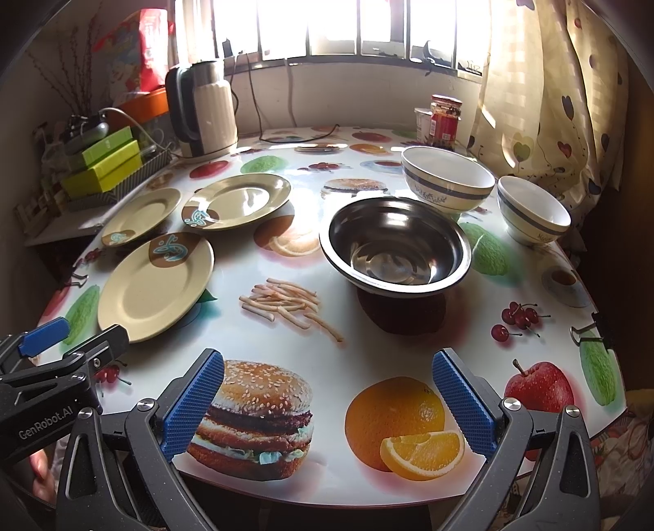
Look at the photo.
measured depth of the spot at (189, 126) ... 16 inches
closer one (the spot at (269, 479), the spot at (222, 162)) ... the spot at (269, 479)
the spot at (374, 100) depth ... 22 inches
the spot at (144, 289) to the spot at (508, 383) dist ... 13 inches
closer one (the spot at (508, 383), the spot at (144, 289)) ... the spot at (508, 383)
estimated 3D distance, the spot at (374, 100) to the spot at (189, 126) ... 19 inches
